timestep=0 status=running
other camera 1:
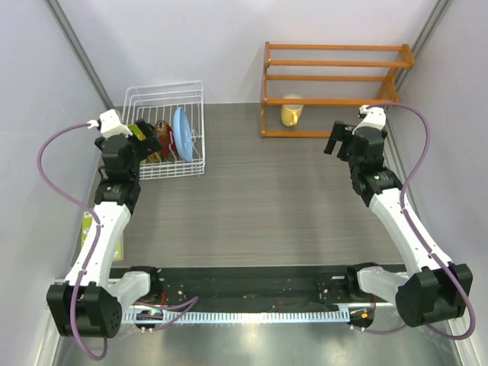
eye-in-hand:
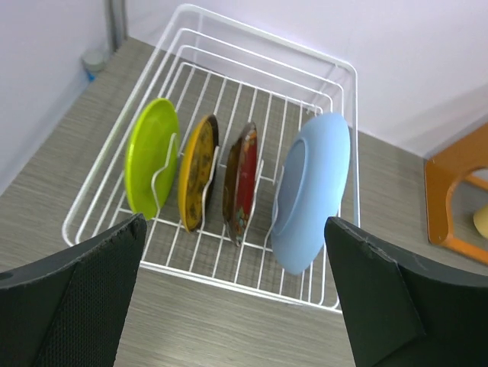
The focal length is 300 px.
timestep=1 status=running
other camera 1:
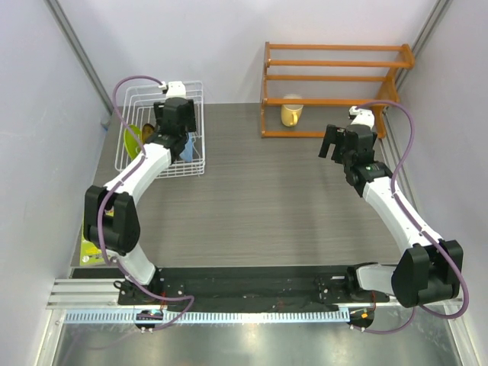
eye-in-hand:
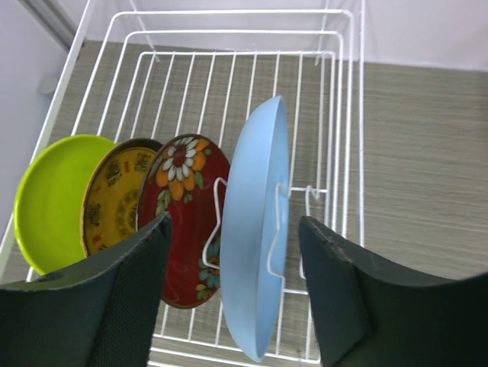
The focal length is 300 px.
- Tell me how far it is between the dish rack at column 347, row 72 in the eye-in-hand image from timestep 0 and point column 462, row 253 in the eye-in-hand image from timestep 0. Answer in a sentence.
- The direct distance between the dish rack at column 347, row 72 in the eye-in-hand image from timestep 0 and point column 462, row 253 in the eye-in-hand image from timestep 0 works out to 37.2 centimetres.
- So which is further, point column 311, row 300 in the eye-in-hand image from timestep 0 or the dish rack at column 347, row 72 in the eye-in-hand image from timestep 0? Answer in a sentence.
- Ranking point column 311, row 300 in the eye-in-hand image from timestep 0 and the dish rack at column 347, row 72 in the eye-in-hand image from timestep 0 by depth, the farther comes out as the dish rack at column 347, row 72 in the eye-in-hand image from timestep 0.
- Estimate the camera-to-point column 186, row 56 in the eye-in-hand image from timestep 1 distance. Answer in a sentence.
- The z-distance from the camera to point column 186, row 56 in the eye-in-hand image from timestep 1 is 43.6 centimetres.
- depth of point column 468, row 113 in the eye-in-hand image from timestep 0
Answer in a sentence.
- The range from the camera to point column 468, row 113 in the eye-in-hand image from timestep 0 is 51.3 centimetres.
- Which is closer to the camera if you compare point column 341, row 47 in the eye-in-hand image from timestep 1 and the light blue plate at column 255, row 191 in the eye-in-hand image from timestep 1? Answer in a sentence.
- Of point column 341, row 47 in the eye-in-hand image from timestep 1 and the light blue plate at column 255, row 191 in the eye-in-hand image from timestep 1, the shallower in depth is the light blue plate at column 255, row 191 in the eye-in-hand image from timestep 1.
